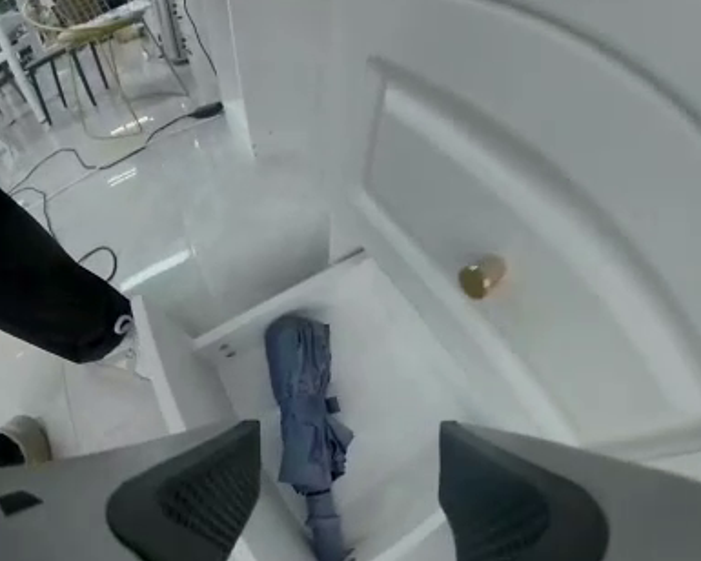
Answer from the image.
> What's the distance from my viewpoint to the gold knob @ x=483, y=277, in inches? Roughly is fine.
6 in.
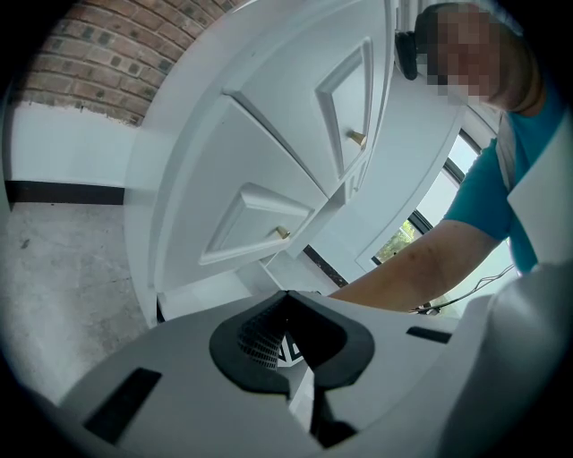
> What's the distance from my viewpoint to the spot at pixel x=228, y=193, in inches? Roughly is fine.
5 in.
